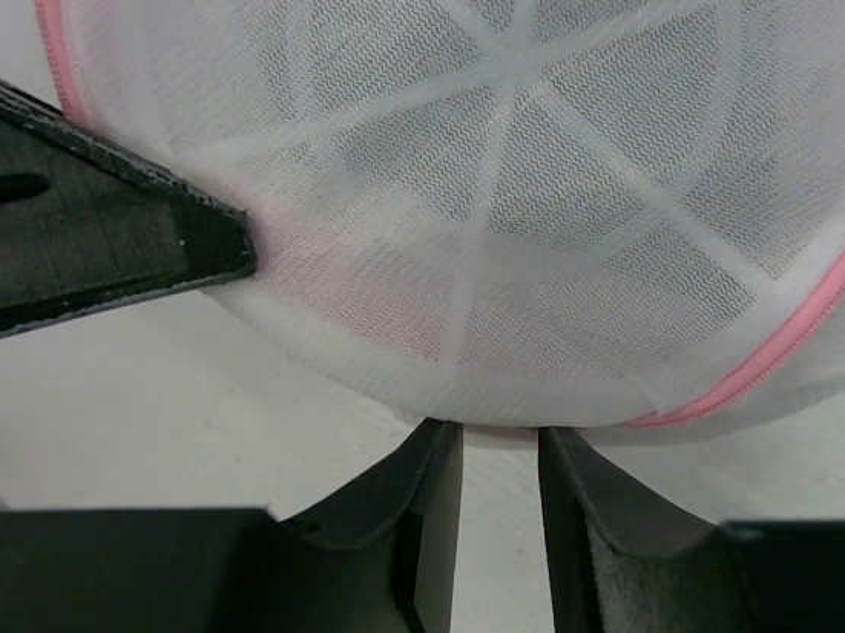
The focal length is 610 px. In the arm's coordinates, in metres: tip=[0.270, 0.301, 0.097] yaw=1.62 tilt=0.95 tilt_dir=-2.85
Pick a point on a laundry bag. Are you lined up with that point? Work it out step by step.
Laundry bag: at (552, 187)
Where the gripper would land if lowered straight down: (495, 400)
Error right in the picture ≈ 0.025 m
Error up in the picture ≈ 0.041 m
Picture right, in the arm's axes = (cos(yaw), sin(yaw)) = (cos(1.62), sin(1.62)) = (-0.049, 0.999)
Picture up, in the arm's axes = (-sin(yaw), cos(yaw)) = (-0.999, -0.049)
Move = error right · picture right + error up · picture up = 0.025 · (-0.049, 0.999) + 0.041 · (-0.999, -0.049) = (-0.042, 0.023) m
Goal = tip + move = (0.270, 0.301) + (-0.042, 0.023) = (0.228, 0.324) m
Length of the move = √((-0.042)² + 0.023²) = 0.048 m
Lined up (within 0.02 m)? 0.048 ≥ 0.02, so no
